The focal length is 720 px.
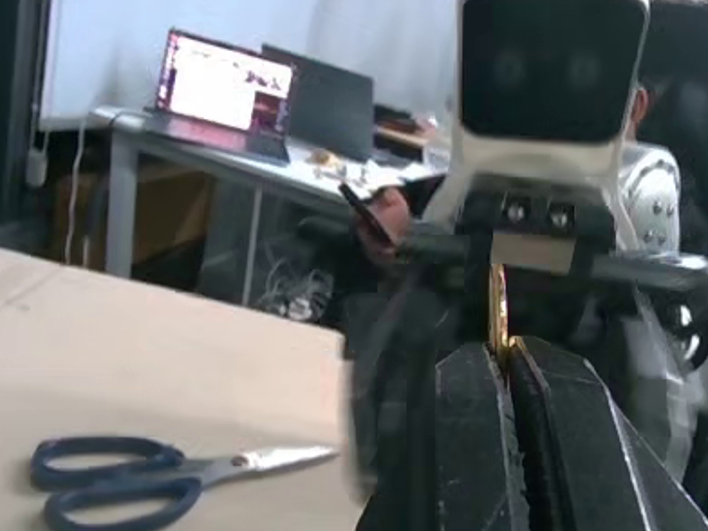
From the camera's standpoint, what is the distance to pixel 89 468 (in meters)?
0.382

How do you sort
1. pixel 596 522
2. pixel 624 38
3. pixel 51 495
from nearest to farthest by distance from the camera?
pixel 596 522
pixel 624 38
pixel 51 495

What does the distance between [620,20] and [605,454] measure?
10.9cm

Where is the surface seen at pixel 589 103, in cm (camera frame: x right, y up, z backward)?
(5.3, 3.6, -15.9)

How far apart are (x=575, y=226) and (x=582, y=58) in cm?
3.6

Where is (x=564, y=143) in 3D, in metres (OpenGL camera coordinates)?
(0.050, 0.029, -0.168)

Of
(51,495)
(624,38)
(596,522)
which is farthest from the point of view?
(51,495)

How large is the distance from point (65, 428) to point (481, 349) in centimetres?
39.1

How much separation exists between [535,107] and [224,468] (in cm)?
31.3

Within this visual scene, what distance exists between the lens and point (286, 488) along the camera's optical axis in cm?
41.5

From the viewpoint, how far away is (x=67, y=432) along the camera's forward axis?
421mm

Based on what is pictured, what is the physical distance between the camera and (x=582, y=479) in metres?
0.061

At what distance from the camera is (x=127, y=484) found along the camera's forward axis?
1.240 ft

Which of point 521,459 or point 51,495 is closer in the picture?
point 521,459

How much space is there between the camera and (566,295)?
0.157m

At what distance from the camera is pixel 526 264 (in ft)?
0.518

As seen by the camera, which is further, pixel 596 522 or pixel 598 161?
pixel 598 161

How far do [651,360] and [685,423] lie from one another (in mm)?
15

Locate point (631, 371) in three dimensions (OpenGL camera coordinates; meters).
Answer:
(0.058, -0.022, -0.145)

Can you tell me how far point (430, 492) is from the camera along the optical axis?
62mm

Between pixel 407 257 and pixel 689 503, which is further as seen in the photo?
pixel 407 257

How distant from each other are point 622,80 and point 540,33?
20mm

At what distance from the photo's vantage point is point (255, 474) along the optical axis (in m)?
0.423
